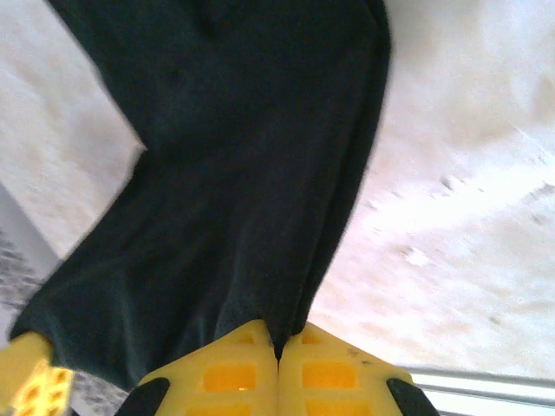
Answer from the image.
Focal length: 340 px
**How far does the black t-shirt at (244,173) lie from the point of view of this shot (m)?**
0.234 m

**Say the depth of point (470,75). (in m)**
0.155 m

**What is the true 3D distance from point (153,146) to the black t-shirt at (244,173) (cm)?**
10.3 cm

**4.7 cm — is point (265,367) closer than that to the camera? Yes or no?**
No

